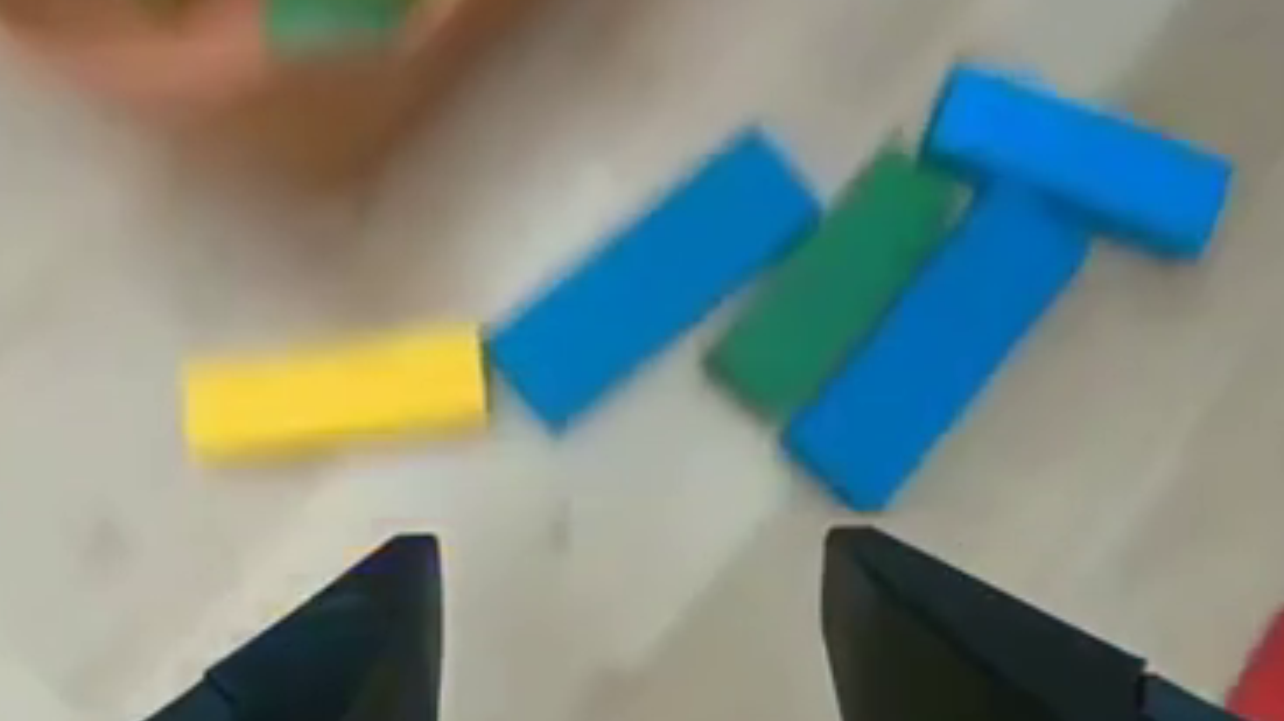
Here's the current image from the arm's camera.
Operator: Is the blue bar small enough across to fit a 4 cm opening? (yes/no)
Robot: yes
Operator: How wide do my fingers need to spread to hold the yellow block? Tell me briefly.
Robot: 2.8 cm or so.
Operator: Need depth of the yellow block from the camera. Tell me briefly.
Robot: Around 28.6 cm.
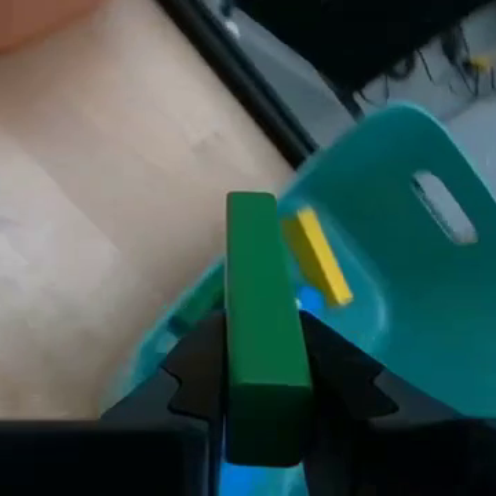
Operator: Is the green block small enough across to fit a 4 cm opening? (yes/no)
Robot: yes
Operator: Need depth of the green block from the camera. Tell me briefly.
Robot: Around 8.9 cm.
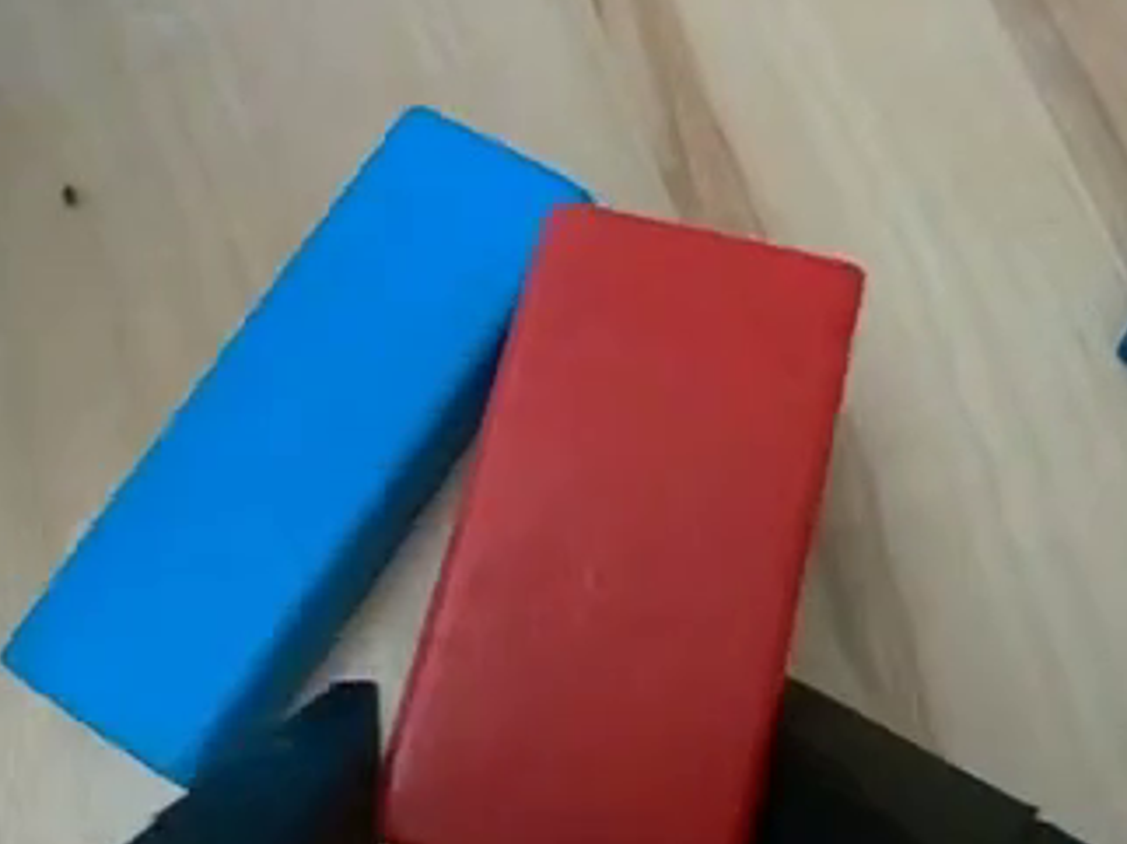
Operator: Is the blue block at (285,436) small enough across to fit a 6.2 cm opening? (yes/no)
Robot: yes
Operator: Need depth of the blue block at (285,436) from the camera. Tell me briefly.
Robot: Around 11.6 cm.
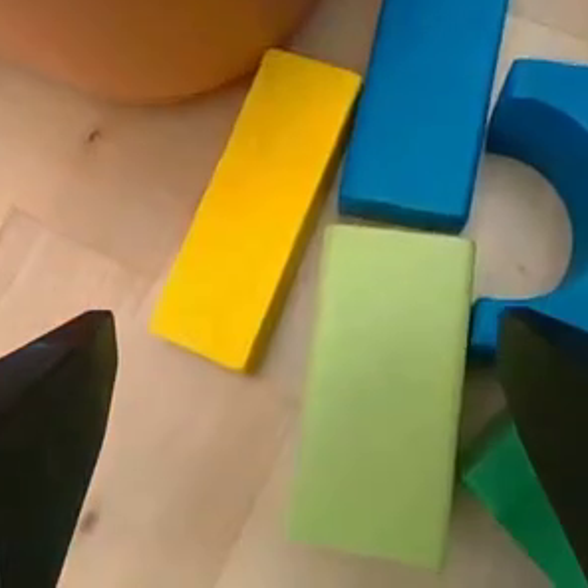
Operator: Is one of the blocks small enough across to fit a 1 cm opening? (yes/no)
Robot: no
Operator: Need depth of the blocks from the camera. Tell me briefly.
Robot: Around 15.0 cm.
